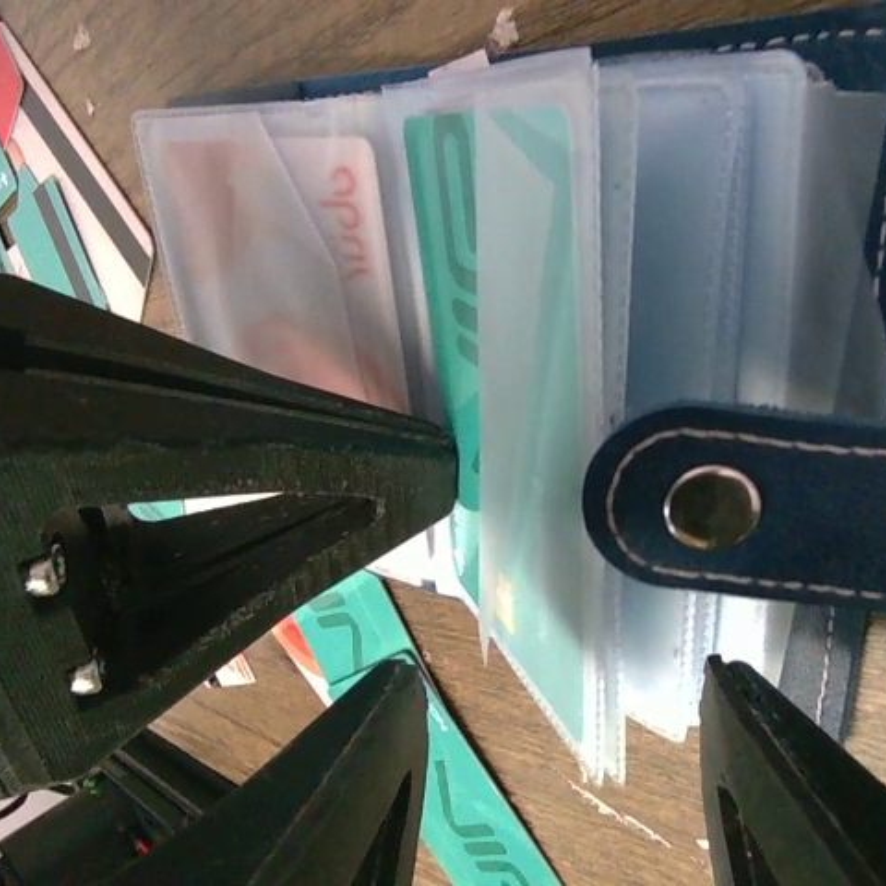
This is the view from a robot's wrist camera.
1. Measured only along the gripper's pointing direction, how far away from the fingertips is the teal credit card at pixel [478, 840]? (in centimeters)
5.8 cm
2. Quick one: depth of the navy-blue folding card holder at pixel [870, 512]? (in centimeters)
7.1 cm
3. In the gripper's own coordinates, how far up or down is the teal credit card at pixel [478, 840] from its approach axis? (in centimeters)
down: 10.9 cm
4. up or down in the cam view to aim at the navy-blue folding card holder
up
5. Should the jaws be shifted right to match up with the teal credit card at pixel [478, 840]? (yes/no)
no
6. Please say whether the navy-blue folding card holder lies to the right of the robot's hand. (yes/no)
yes
